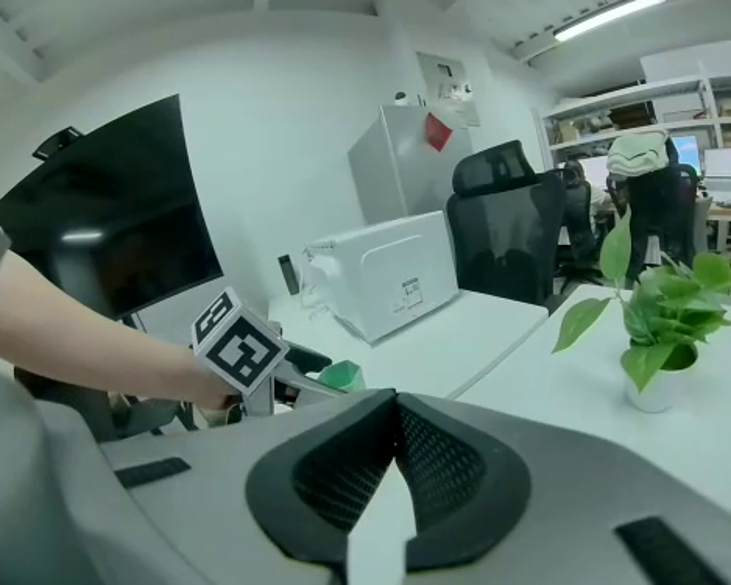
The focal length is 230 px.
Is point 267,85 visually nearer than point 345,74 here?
Yes

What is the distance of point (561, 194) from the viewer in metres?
0.57

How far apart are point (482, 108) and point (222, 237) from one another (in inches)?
83.18

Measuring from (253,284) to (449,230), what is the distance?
3.614 ft

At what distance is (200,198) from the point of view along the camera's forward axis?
111.2 centimetres

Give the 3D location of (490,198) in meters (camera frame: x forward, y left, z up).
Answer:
(0.801, -0.487, 0.368)

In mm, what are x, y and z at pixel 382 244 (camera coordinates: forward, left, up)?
(513, -37, 107)

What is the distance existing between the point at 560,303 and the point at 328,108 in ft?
5.27

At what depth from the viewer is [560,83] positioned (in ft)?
6.34

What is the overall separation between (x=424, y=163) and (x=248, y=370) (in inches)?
42.16

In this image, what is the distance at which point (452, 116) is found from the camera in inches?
37.77

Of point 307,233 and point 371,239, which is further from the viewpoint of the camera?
point 307,233

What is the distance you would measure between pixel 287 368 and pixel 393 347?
31.0 centimetres

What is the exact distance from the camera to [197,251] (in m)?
0.73

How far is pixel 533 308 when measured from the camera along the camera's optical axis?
467mm

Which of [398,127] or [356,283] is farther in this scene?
[398,127]

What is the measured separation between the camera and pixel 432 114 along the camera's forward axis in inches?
36.27

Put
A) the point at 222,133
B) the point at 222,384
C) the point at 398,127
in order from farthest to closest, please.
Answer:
the point at 222,133
the point at 398,127
the point at 222,384

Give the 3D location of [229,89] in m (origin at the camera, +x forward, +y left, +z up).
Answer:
(1.020, 0.842, 1.162)

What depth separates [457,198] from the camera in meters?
0.94

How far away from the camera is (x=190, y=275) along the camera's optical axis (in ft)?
2.42

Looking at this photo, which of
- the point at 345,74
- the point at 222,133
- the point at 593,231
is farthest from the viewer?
the point at 593,231

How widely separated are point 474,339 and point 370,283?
25.4 centimetres
